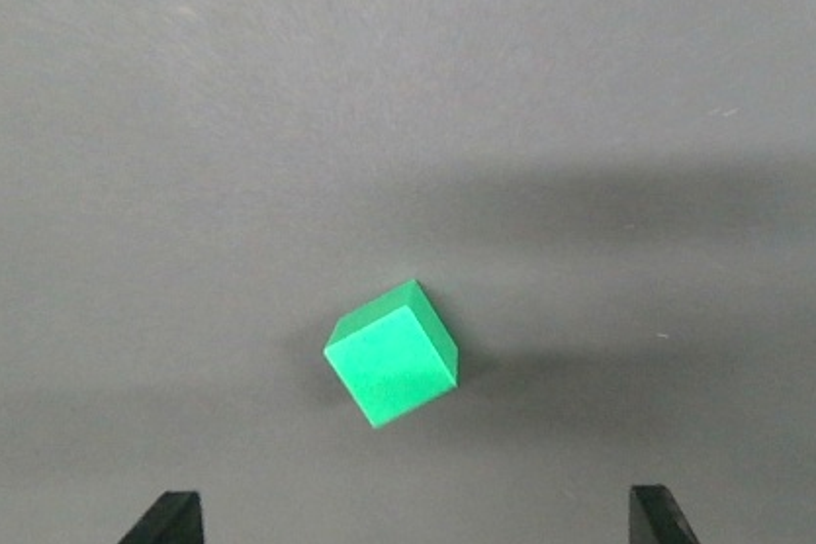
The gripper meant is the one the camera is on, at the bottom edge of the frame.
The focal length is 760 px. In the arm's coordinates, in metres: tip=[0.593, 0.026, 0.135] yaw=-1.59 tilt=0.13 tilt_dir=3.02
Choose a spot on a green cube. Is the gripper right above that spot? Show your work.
Green cube: pixel (390, 349)
Going straight down, the gripper lands at: (442, 367)
Error right in the image ≈ -0.017 m
Error up in the image ≈ 0.008 m
Image right, in the arm's axes = (cos(yaw), sin(yaw)) = (cos(-1.59), sin(-1.59)) = (-0.019, -1.000)
Image up, in the arm's axes = (-sin(yaw), cos(yaw)) = (1.000, -0.019)
Move = error right · image right + error up · image up = -0.017 · (-0.019, -1.000) + 0.008 · (1.000, -0.019) = (0.008, 0.017) m
Target = tip + move = (0.593, 0.026) + (0.008, 0.017) = (0.601, 0.043) m
Distance to move = √(0.008² + 0.017²) = 0.019 m
Lined up (within 0.02 m)? 0.019 < 0.02, so yes
